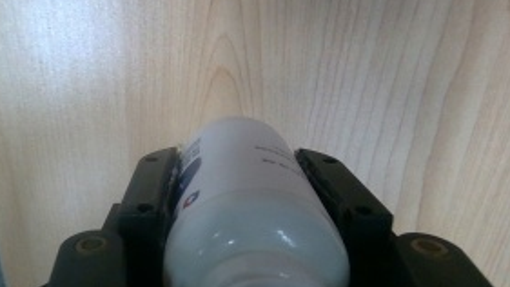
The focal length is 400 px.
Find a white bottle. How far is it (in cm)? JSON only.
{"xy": [255, 264], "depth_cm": 6.2}
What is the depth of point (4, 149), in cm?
19.9
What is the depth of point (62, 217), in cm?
21.7
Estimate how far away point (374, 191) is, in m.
0.22
